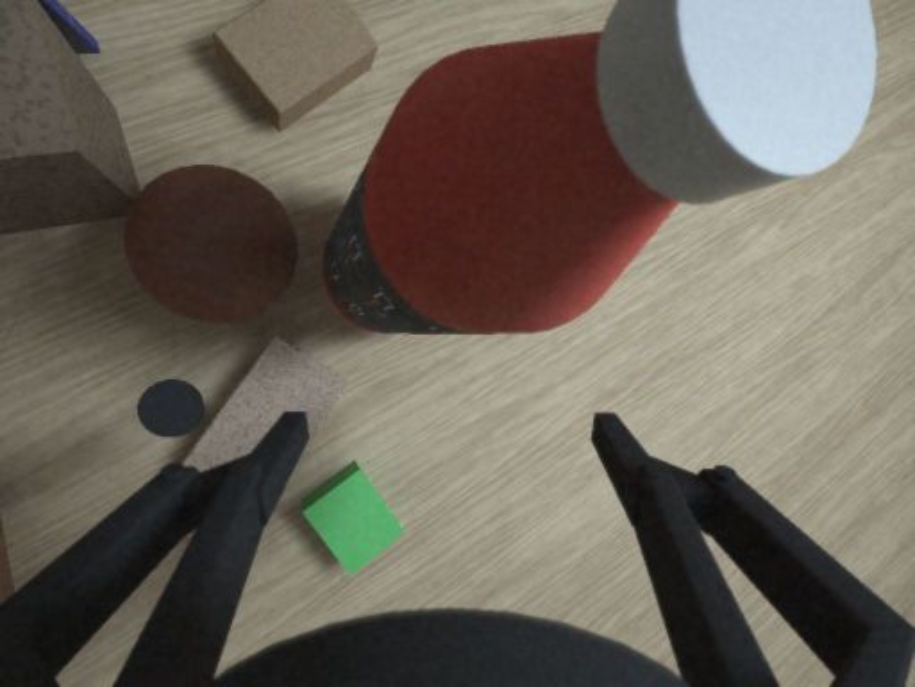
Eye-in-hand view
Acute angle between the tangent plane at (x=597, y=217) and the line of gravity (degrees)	25
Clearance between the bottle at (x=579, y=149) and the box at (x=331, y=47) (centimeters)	5
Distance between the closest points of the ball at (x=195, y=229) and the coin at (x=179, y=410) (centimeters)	3
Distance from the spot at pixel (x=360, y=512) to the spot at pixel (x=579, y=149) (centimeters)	20
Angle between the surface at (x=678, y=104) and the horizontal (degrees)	90
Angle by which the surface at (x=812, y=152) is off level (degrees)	0
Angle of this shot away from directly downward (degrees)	20
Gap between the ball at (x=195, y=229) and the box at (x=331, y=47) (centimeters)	3
